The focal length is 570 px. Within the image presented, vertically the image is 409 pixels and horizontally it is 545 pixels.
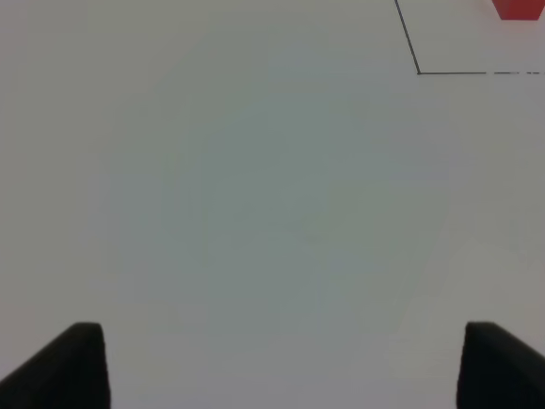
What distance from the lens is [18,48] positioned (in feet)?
1.689

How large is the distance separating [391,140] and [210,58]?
0.595ft

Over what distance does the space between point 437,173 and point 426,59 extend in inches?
5.49

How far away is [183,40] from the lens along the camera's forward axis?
1.755 feet

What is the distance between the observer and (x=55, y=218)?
0.408 meters

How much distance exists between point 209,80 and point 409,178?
0.195 m

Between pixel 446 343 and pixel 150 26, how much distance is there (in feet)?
1.269

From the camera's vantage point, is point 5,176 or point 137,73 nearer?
point 5,176

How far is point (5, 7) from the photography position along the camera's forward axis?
55.0 centimetres

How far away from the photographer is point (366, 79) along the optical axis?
1.696 feet

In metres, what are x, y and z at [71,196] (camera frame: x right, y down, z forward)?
(-0.147, -0.006, 0.420)

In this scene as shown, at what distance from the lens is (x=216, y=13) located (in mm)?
563

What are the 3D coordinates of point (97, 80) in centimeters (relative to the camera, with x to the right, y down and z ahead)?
(-15.1, -10.7, 49.6)

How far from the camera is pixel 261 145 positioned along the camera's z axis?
46.2 cm

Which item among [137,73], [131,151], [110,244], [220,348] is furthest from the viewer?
[137,73]

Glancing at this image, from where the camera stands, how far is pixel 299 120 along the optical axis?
0.481 m

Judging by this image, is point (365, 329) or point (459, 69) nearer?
point (365, 329)

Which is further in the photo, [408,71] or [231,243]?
[408,71]

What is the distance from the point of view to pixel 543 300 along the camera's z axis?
390mm

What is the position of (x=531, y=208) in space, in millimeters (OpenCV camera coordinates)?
(197, 3, 438)

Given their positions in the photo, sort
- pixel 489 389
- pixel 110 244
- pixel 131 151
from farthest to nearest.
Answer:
1. pixel 131 151
2. pixel 110 244
3. pixel 489 389

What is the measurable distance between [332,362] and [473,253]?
0.443ft

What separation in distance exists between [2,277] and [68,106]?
0.531ft
